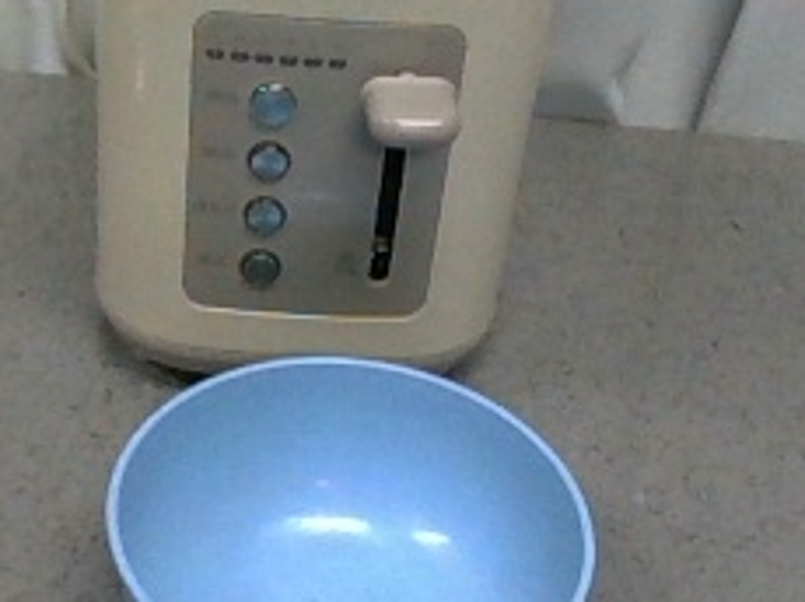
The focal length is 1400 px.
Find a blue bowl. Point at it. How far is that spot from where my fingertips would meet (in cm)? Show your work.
Where the fingertips would meet: pixel (385, 526), depth ~ 10.2 cm
Blue bowl: pixel (351, 540), depth ~ 44.8 cm
Ahead = object depth - fingertip depth = 44.8 - 10.2 = 34.6 cm
Right of the fingertips ~ 2.4 cm
Down from the fingertips ~ 6.7 cm
Total distance = sqrt(ahead**2 + right**2 + down**2) = sqrt(34.6**2 + 2.4**2 + 6.7**2) = 35.3 cm
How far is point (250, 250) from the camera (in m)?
0.48
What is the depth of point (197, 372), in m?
0.53
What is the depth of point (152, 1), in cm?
43.5
